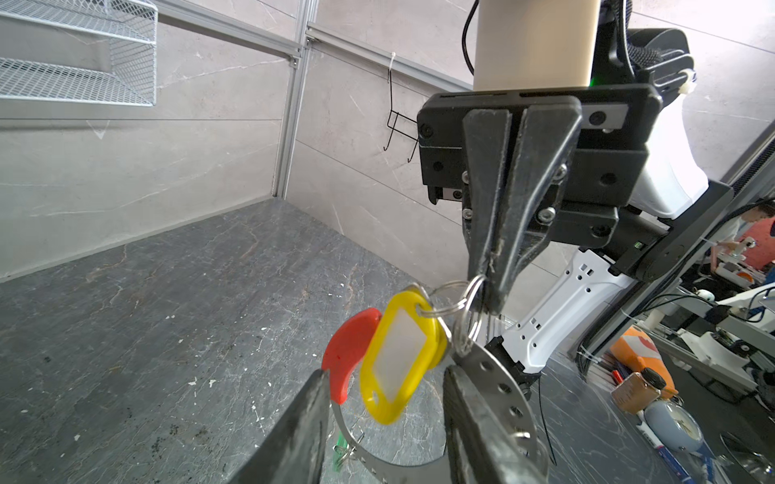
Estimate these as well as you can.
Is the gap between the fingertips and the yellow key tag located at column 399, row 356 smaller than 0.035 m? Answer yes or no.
Yes
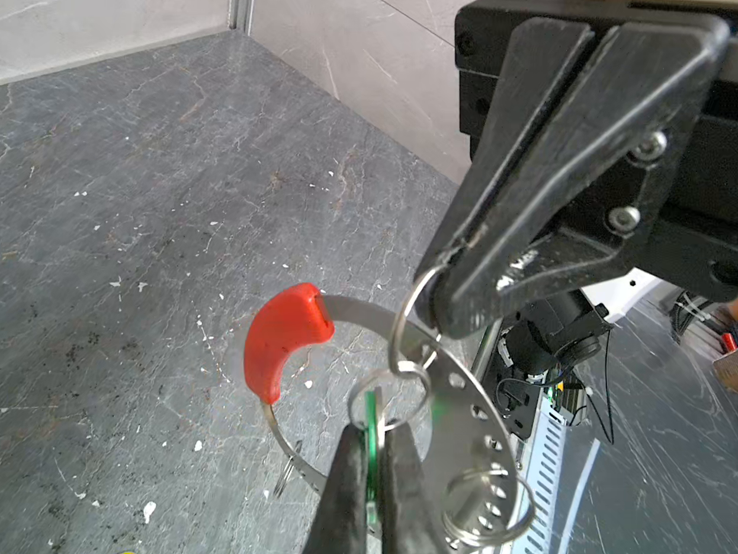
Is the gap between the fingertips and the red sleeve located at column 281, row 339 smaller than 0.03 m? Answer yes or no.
No
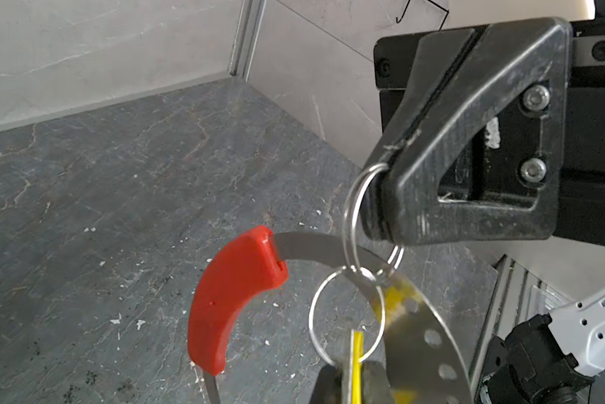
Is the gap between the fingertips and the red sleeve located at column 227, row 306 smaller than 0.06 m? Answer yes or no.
Yes
